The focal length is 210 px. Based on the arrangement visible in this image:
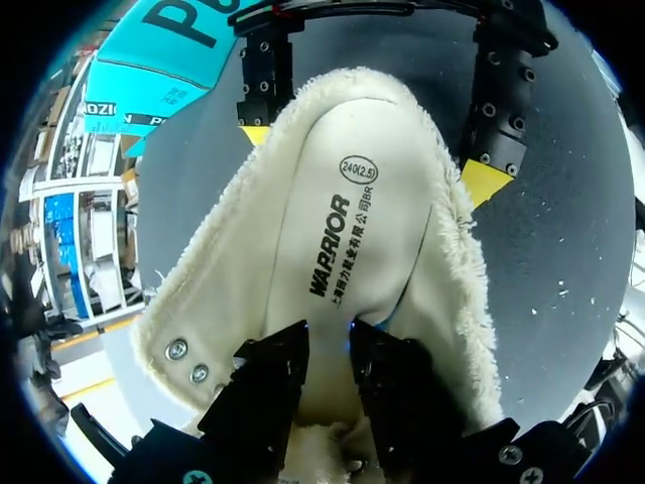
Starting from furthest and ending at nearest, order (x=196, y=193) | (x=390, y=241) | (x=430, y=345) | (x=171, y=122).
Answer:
(x=171, y=122), (x=196, y=193), (x=390, y=241), (x=430, y=345)

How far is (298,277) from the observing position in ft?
0.35

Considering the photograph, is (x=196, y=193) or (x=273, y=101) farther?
(x=196, y=193)

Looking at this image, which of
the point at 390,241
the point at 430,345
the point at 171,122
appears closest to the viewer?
the point at 430,345

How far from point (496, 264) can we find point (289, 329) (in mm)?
106

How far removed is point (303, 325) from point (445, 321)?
64mm

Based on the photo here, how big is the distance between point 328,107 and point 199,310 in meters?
0.09

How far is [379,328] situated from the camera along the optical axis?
100 millimetres

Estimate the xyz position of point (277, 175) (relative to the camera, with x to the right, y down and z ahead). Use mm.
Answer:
(-21, -30, 83)

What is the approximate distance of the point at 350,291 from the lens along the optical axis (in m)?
0.10

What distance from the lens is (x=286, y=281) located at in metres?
0.11

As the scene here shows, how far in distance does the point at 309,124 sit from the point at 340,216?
4.2 cm

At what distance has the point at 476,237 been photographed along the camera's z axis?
86mm

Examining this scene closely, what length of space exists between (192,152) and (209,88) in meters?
0.08

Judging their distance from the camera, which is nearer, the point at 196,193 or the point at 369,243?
the point at 369,243

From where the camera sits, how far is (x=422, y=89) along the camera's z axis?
0.279 feet

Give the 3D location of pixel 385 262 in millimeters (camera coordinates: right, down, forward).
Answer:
(25, 6, 91)

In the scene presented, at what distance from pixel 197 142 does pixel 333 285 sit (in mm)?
198

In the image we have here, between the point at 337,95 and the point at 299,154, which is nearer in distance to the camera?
the point at 337,95

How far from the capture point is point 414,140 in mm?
67

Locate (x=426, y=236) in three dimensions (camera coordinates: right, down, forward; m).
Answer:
(0.037, -0.004, 0.074)

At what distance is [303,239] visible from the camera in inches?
3.93

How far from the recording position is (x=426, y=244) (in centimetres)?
7.4
